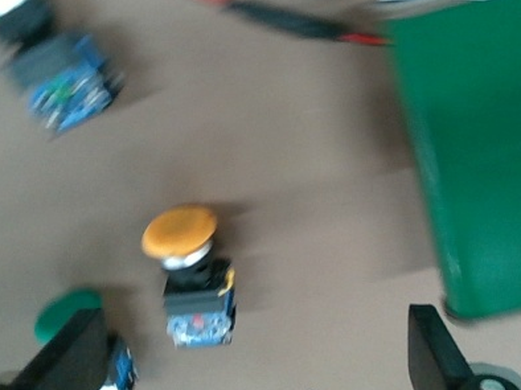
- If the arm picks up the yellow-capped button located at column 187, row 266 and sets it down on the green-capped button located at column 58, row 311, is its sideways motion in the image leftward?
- yes
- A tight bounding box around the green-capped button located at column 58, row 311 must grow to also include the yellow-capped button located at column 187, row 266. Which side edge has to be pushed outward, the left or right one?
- right
